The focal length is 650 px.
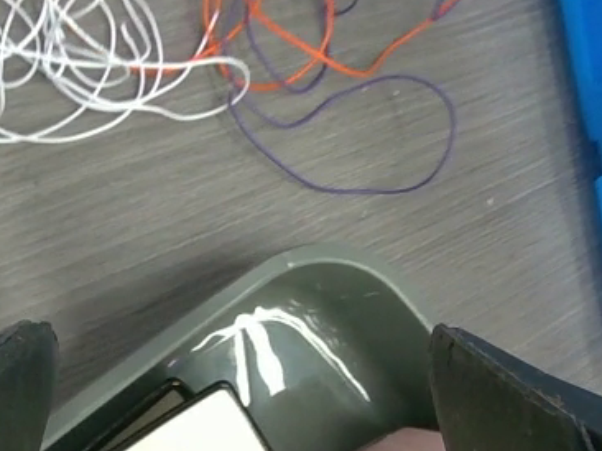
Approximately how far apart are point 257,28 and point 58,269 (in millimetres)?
163

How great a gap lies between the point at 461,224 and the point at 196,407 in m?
0.207

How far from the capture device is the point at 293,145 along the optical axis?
349 mm

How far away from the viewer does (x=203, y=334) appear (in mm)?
305

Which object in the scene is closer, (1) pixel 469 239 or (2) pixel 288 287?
(2) pixel 288 287

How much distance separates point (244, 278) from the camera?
259 mm

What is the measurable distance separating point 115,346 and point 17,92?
12.3cm

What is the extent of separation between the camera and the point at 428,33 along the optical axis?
40.2 cm

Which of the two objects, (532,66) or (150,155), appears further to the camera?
(532,66)

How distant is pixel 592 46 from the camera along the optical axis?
42.6 centimetres

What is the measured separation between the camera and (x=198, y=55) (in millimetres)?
329

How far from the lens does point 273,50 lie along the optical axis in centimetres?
35.0

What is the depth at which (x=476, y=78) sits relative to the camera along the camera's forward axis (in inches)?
16.34

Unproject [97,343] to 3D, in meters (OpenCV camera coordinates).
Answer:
(-0.093, 0.054, 0.288)

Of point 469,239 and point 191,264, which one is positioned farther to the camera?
point 469,239

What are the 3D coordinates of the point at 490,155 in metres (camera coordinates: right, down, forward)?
(0.118, -0.043, 0.413)

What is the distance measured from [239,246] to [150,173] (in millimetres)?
57

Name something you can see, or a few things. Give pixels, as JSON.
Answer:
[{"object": "thin purple wire", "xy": [370, 148]}, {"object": "red-orange wire", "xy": [280, 17]}]
